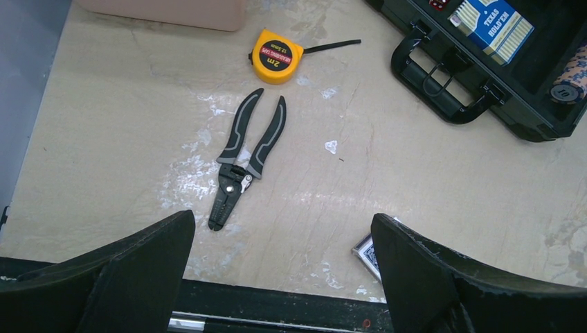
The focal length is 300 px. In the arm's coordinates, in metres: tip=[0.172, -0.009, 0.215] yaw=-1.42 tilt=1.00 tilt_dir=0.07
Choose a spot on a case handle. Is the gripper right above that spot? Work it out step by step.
Case handle: pixel (457, 114)
Spot straight below the gripper: (265, 216)
Error right in the picture ≈ 0.245 m
Error up in the picture ≈ 0.134 m
Picture right, in the arm's axes = (cos(yaw), sin(yaw)) = (cos(-1.42), sin(-1.42)) = (0.150, -0.989)
Picture up, in the arm's axes = (-sin(yaw), cos(yaw)) = (0.989, 0.150)
Move = error right × picture right + error up × picture up = 0.245 × (0.150, -0.989) + 0.134 × (0.989, 0.150) = (0.169, -0.222) m
Target = tip + move = (0.172, -0.009) + (0.169, -0.222) = (0.341, -0.231) m
Length of the move = √(0.169² + (-0.222)²) = 0.279 m
Lined up (within 0.02 m)? 0.279 ≥ 0.02, so no
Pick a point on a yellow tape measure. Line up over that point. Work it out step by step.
Yellow tape measure: pixel (275, 55)
Spot straight below the gripper: (265, 216)
Error right in the picture ≈ 0.006 m
Error up in the picture ≈ 0.193 m
Picture right, in the arm's axes = (cos(yaw), sin(yaw)) = (cos(-1.42), sin(-1.42)) = (0.150, -0.989)
Picture up, in the arm's axes = (-sin(yaw), cos(yaw)) = (0.989, 0.150)
Move = error right × picture right + error up × picture up = 0.006 × (0.150, -0.989) + 0.193 × (0.989, 0.150) = (0.192, 0.023) m
Target = tip + move = (0.172, -0.009) + (0.192, 0.023) = (0.364, 0.014) m
Length of the move = √(0.192² + 0.023²) = 0.193 m
Already lined up (within 0.02 m)? 0.193 ≥ 0.02, so no
